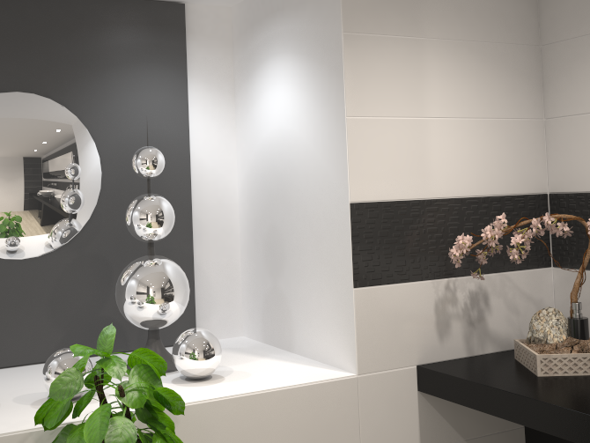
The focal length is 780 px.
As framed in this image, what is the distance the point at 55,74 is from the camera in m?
2.88

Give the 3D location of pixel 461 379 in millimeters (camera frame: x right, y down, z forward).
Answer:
(517, 487, 2508)

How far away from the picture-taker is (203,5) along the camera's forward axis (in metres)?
3.21

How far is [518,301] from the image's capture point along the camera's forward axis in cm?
293

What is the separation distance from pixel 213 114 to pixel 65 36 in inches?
26.9

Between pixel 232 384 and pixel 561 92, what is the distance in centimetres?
160

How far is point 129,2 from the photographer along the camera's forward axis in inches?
119

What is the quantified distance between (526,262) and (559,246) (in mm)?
151

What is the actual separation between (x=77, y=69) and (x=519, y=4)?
66.7 inches

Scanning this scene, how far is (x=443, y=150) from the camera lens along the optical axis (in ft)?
9.04

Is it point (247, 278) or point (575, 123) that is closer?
point (575, 123)

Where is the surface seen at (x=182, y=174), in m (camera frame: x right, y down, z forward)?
(-0.46, -0.19, 3.15)

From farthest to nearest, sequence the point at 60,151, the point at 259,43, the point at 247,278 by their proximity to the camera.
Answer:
the point at 247,278 > the point at 259,43 > the point at 60,151

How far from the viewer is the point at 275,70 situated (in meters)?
2.96

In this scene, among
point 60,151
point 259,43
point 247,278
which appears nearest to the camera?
point 60,151

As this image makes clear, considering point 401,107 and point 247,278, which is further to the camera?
point 247,278

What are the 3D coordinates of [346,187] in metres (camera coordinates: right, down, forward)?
(0.17, -0.11, 2.58)

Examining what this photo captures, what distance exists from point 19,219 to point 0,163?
216 mm

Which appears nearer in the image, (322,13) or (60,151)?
(322,13)

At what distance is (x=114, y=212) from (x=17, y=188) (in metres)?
0.39

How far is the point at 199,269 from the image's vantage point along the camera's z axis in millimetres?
3218

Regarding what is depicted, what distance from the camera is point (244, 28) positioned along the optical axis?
10.4ft

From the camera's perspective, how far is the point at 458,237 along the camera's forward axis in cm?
264
